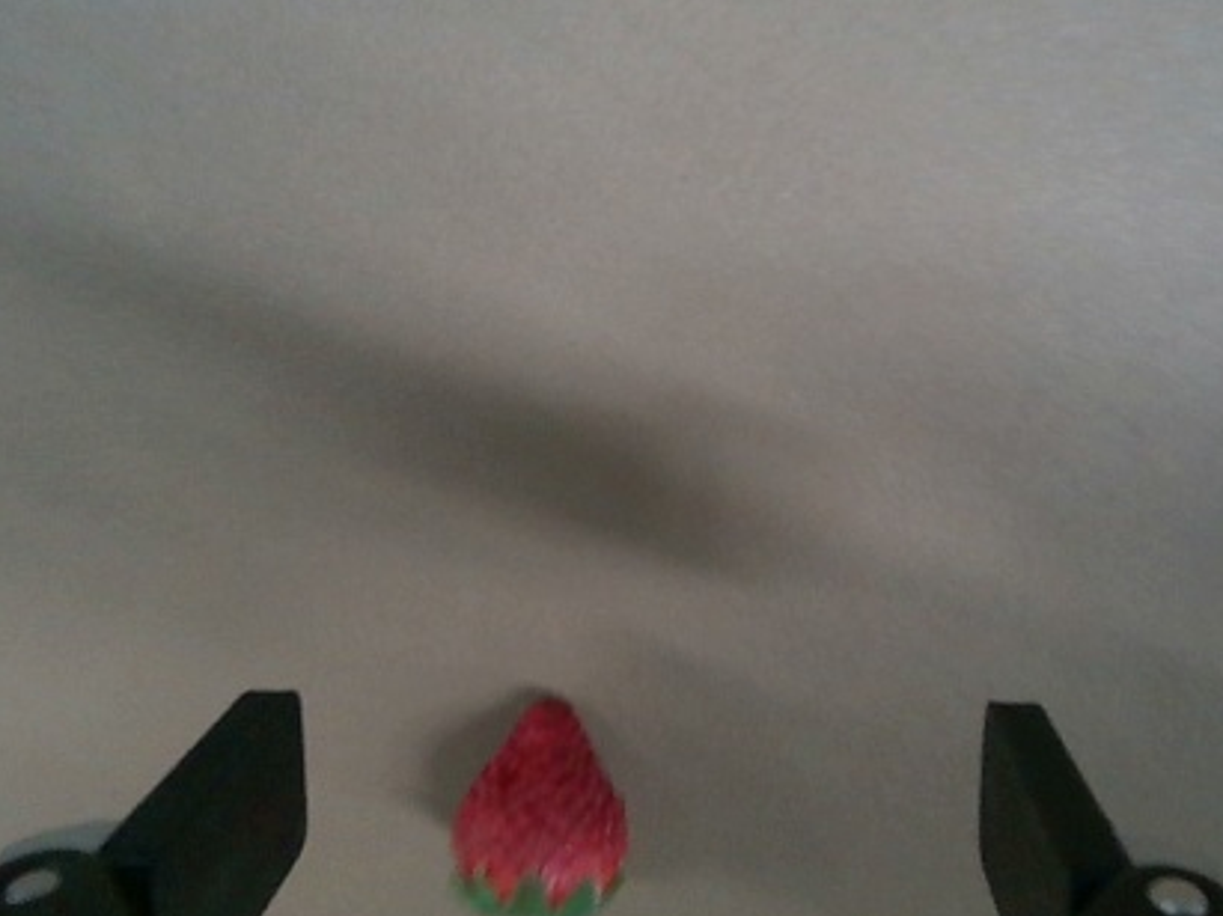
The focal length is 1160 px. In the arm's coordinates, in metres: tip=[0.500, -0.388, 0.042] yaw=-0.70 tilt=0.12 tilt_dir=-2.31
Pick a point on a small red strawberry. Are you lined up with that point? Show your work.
Small red strawberry: at (543, 813)
Going straight down, the gripper lands at: (662, 614)
Offset right in the image ≈ -0.022 m
Offset up in the image ≈ -0.034 m
Image right, in the arm's axes = (cos(yaw), sin(yaw)) = (cos(-0.70), sin(-0.70)) = (0.765, -0.644)
Image up, in the arm's axes = (-sin(yaw), cos(yaw)) = (0.644, 0.765)
Move = offset right · image right + offset up · image up = -0.022 · (0.765, -0.644) + (-0.034) · (0.644, 0.765) = (-0.039, -0.012) m
Goal = tip + move = (0.500, -0.388) + (-0.039, -0.012) = (0.461, -0.400) m
Distance to move = √((-0.039)² + (-0.012)²) = 0.041 m
Lined up (within 0.02 m)? 0.041 ≥ 0.02, so no
